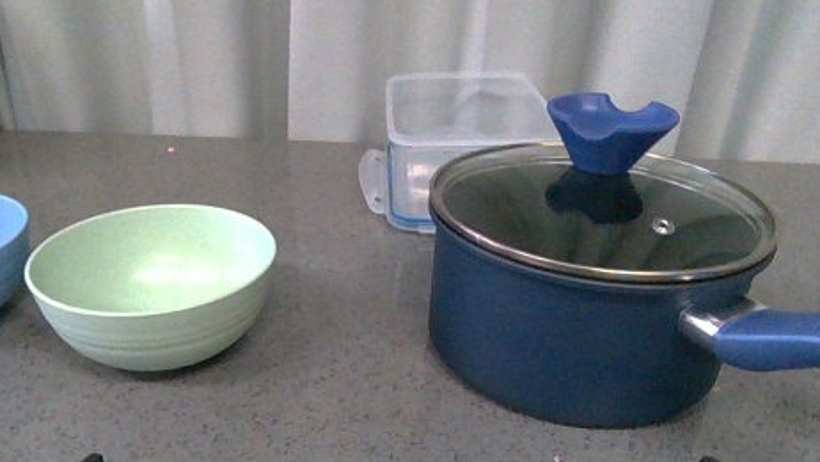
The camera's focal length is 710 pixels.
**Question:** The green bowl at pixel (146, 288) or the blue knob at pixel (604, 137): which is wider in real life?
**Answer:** green bowl

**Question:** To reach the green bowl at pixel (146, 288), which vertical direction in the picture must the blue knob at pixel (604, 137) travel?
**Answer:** down

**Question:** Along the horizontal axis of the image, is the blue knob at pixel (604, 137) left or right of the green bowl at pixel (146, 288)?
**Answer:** right

